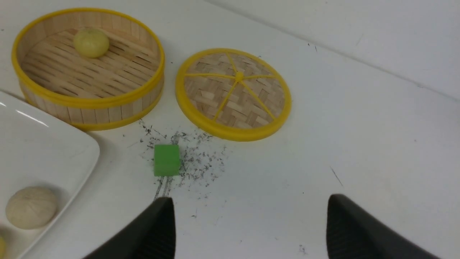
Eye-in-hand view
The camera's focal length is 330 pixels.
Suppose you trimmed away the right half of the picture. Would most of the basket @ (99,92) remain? Yes
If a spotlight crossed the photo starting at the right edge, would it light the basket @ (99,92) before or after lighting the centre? After
